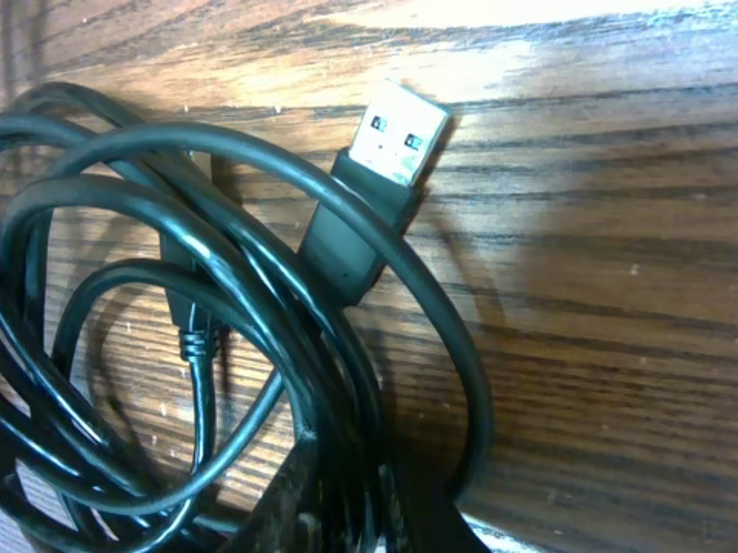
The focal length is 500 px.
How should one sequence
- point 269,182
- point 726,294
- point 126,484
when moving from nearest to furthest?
point 726,294 < point 269,182 < point 126,484

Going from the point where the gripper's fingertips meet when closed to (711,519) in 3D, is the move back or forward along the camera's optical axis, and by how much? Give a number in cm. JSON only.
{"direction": "back", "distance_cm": 2.1}

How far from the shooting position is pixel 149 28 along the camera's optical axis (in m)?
0.106

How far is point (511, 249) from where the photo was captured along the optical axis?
8.0 centimetres

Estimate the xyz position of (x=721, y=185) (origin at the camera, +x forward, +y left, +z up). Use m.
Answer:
(0.066, -0.047, 0.012)

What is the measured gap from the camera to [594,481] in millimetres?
81

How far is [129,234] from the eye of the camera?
12.1 cm

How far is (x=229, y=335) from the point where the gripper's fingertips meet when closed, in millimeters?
41

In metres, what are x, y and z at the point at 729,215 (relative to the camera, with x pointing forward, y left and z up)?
(0.066, -0.048, 0.008)

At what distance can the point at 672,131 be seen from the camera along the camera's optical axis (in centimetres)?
6.7

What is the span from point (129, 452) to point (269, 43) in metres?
0.114

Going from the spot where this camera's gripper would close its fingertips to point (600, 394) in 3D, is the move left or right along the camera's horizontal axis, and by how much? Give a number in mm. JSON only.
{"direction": "right", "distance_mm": 36}

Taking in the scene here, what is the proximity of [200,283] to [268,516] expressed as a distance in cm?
4.7

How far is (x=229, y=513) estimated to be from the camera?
122 millimetres

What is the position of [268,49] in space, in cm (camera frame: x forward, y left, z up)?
(9.3, 1.9, 4.3)

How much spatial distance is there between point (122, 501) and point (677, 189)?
0.130 meters

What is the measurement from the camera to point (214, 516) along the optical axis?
0.119m

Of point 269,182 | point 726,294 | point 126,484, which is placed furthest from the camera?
point 126,484

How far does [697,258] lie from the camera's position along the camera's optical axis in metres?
0.068

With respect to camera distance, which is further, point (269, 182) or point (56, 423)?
point (56, 423)

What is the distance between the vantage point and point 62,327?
12.4cm

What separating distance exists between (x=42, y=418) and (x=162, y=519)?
40 millimetres

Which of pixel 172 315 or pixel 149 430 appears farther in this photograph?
pixel 149 430

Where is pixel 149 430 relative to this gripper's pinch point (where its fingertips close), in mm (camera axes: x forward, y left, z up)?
(37, 58, -7)

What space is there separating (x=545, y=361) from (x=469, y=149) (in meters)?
0.036

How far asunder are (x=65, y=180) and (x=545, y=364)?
0.091m

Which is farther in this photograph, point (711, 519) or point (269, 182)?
point (269, 182)
